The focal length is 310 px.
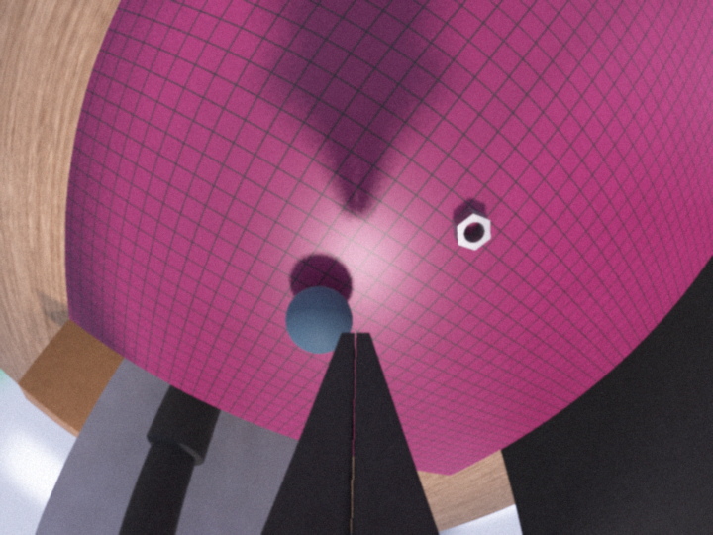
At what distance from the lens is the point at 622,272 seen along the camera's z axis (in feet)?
0.599

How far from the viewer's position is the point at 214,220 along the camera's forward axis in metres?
0.166

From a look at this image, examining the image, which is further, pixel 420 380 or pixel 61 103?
pixel 61 103

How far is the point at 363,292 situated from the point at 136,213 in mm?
161

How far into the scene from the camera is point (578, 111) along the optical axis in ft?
0.416

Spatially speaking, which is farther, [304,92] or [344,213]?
[344,213]

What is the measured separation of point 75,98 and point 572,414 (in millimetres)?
1714

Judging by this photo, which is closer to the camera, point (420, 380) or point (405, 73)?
point (405, 73)

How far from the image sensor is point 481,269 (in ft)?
0.598

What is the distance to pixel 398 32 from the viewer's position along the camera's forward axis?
11.4 centimetres

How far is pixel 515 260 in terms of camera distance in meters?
0.178

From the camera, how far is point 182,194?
6.19 inches

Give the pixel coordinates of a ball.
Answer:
[318,319]

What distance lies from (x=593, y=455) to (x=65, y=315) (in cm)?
232.6

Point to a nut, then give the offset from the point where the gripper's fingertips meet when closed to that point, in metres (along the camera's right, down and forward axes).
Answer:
[477, 235], offset (0.070, -0.050, 0.039)

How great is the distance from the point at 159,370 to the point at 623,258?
0.423 metres

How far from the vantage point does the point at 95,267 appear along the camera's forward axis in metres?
0.185

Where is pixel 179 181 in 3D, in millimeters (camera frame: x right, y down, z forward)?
(-103, -50, 153)

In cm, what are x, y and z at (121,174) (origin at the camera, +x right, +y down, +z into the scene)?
(-15.0, -5.9, 14.8)
